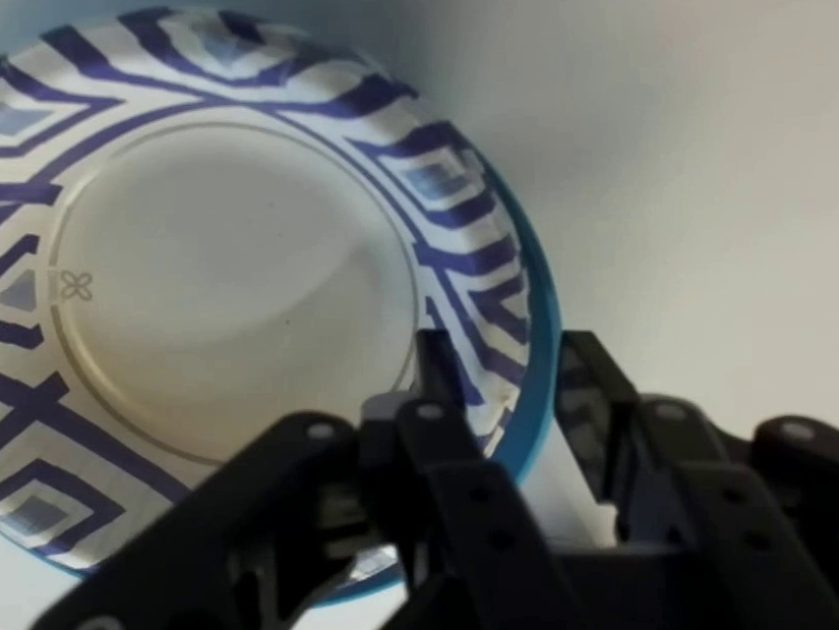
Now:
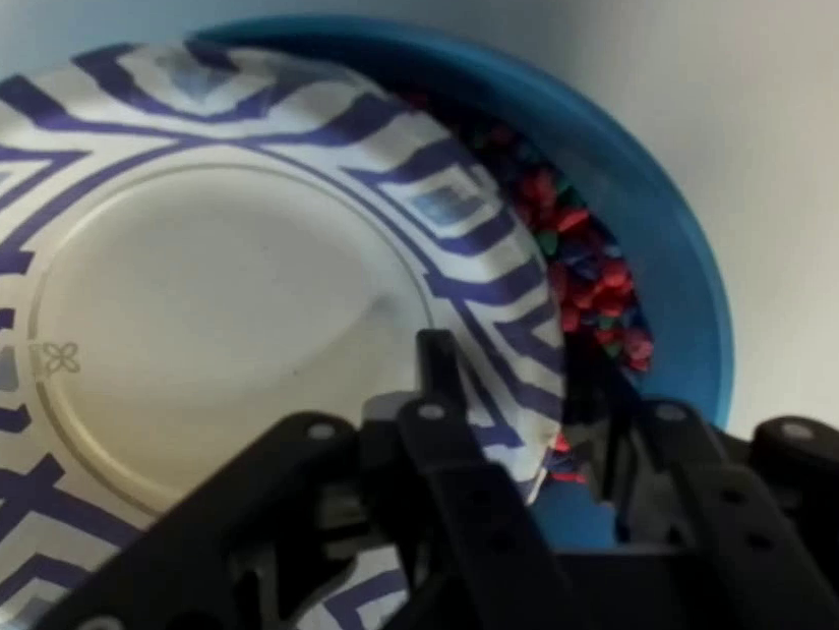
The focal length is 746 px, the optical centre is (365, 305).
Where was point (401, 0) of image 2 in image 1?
[266, 0]
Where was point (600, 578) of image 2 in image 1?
on the gripper
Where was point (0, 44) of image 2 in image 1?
out of view
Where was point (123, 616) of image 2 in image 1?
on the gripper
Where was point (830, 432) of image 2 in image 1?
on the gripper
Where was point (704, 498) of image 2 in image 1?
on the gripper
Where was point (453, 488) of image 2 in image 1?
on the gripper
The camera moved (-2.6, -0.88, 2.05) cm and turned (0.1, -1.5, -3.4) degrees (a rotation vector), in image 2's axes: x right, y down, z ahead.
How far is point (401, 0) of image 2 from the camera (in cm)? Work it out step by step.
In image 1: (266, 0)
Lens distortion: small
Corrected for the turn = (266, 0) rotated by (-0.1, 1.5, 3.4) degrees = (304, -2)
Disparity in x = 304 - 401 = -97 px
Pixels from centre = 304 - 365 = -61 px
Depth = (focal length * move right - pixels from centre * move ahead) / disparity = (746 * (-2.6) - (-61) * 2.05) / (-97) = (-1939.6 - (-125.05)) / (-97) = -1814.55 / (-97) = 18.7 cm
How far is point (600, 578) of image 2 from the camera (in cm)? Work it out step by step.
In image 1: it moves with the camera, so can't triangulate
Estimated depth ≈ 9.2 cm
